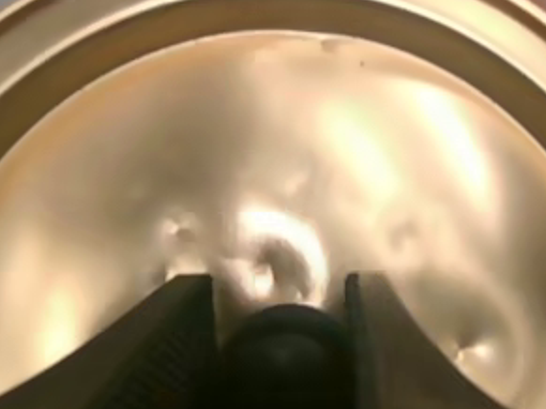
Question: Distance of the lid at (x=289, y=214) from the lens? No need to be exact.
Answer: 149 millimetres.

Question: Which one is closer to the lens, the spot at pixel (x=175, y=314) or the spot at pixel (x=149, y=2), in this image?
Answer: The spot at pixel (x=175, y=314).

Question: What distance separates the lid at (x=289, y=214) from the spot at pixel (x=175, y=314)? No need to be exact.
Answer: 44 millimetres.

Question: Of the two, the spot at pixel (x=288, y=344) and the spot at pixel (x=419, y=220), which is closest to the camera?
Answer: The spot at pixel (x=288, y=344).

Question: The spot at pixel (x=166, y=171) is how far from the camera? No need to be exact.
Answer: 152 millimetres.

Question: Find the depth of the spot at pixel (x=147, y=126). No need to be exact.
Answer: 153 millimetres.

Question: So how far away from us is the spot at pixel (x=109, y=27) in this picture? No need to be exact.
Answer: 150 millimetres.

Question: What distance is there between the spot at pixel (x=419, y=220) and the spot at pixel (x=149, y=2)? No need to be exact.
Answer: 71 millimetres.

